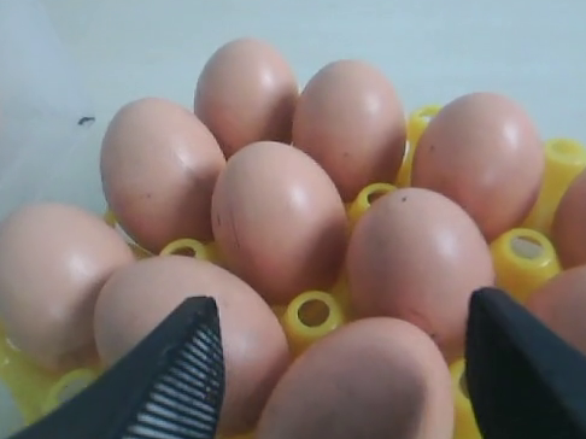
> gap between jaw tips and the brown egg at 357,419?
0.8 inches
